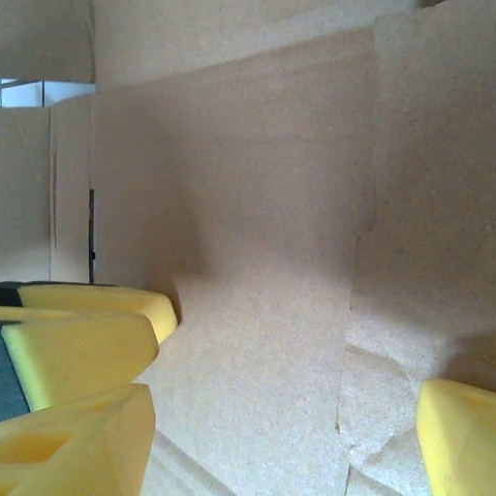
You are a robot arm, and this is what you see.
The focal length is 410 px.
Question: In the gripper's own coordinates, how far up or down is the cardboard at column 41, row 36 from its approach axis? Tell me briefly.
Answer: You'd move 81 mm up.

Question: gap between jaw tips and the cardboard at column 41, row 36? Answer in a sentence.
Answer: The cardboard at column 41, row 36 sits 282 mm from the gripper's fingertips.

